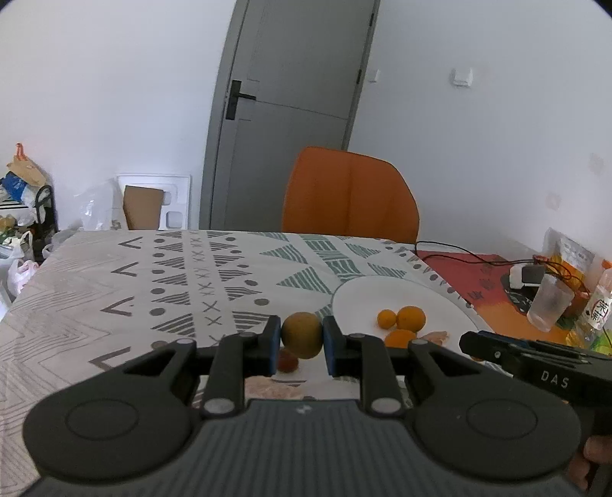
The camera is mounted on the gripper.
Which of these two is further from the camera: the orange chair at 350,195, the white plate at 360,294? orange chair
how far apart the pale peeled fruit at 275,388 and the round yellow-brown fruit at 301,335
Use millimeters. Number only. 132
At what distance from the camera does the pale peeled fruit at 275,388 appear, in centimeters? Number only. 23.3
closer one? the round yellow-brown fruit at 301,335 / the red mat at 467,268 round yellow-brown fruit
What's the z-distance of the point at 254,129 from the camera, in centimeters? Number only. 153.5
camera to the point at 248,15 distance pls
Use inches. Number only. 45.7
